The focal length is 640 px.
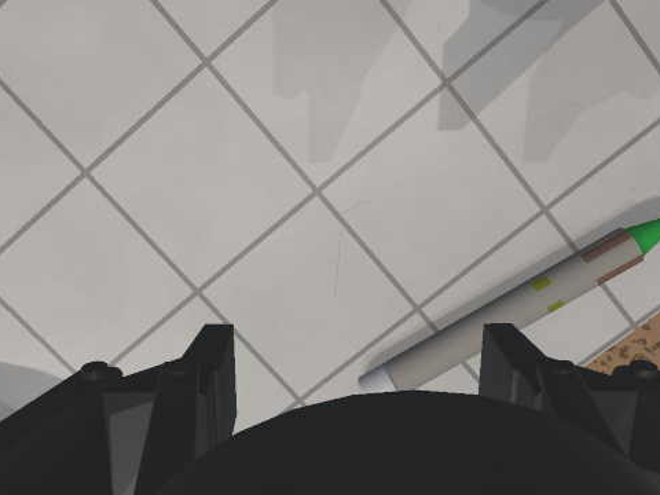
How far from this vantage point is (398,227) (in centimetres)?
19.9

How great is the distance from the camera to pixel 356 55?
0.19 metres

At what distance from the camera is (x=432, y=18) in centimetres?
18.4

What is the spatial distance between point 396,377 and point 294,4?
0.377 feet

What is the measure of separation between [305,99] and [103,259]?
80 mm

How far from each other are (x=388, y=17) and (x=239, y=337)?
0.355 ft

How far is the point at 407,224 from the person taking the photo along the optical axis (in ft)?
0.65

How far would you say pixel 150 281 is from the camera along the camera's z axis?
7.93 inches

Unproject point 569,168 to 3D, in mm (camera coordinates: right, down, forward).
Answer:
(73, -24, 196)

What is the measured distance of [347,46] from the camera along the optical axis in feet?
0.61

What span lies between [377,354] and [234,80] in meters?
0.10

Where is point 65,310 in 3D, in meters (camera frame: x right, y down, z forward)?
(-0.085, 0.020, 0.203)

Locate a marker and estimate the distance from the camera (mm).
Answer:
(520, 305), 194 mm

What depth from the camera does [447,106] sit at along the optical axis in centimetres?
19.0

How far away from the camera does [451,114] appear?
0.19 metres

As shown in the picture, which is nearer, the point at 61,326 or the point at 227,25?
the point at 227,25
